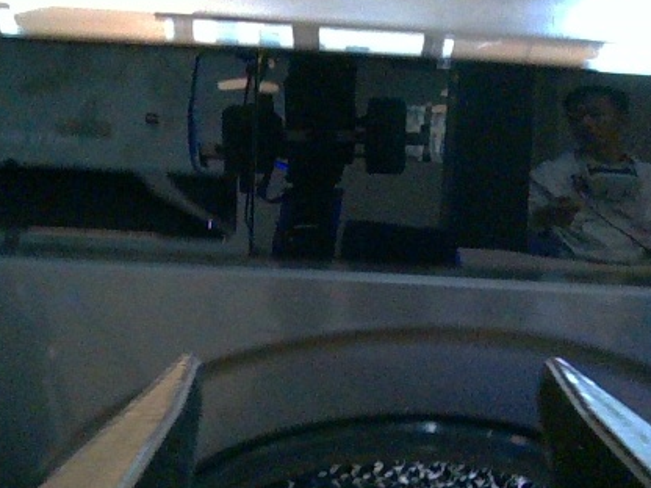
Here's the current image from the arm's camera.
farther target (the surface at column 548, row 429, the surface at column 503, row 318) ... the surface at column 503, row 318
the surface at column 415, row 418 distance from viewpoint ... 30.4 centimeters
the surface at column 30, row 421 vs the surface at column 179, row 404 depth delta ... 19.9 centimeters
